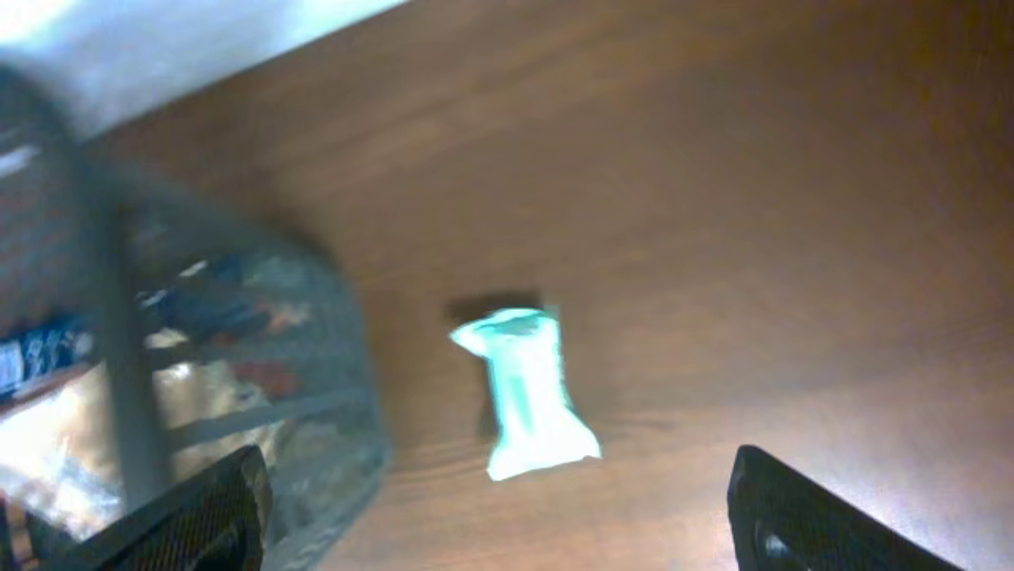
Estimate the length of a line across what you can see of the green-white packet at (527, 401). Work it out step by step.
Physical size ≈ 12.3 cm
Opposite edges: (502, 309), (546, 467)
Size in the image = sqrt((546 - 502)^2 + (467 - 309)^2) = 164 px
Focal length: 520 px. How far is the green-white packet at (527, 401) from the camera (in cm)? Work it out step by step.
Depth = focal length * physical size / size in the image = 520 * 12.3 / 164 = 39.0 cm
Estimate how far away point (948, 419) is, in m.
0.358
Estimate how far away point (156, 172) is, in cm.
51.6
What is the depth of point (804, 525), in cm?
7.2
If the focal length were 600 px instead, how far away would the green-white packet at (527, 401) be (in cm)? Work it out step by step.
Depth = focal length * physical size / size in the image = 600 * 12.3 / 164 = 45.0 cm
